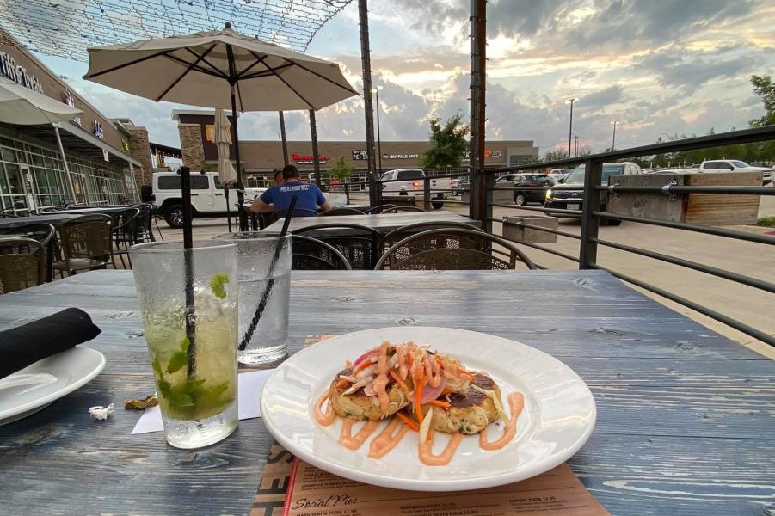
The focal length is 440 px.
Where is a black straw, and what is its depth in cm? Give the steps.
Location: (188, 268)
Opposite edges: (185, 167), (192, 375)
Apparent span = √((192 − 185)² + (375 − 167)²) = 208 px
Real span ≈ 16.1 cm
Distance = focal length × real span / apparent span = 440 × 16.1 / 208 = 34.1 cm
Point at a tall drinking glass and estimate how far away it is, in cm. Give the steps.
Location: (193, 344)
Opposite edges: (180, 242), (202, 445)
Apparent span = √((202 − 180)² + (445 − 242)²) = 204 px
Real span ≈ 15.9 cm
Distance = focal length × real span / apparent span = 440 × 15.9 / 204 = 34.3 cm
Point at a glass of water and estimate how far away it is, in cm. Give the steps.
Location: (262, 295)
Opposite edges: (261, 233), (264, 362)
Apparent span = √((264 − 261)² + (362 − 233)²) = 129 px
Real span ≈ 14.0 cm
Distance = focal length × real span / apparent span = 440 × 14.0 / 129 = 47.8 cm
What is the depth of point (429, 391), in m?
0.355
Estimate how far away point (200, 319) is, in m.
0.345
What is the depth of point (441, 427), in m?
0.341
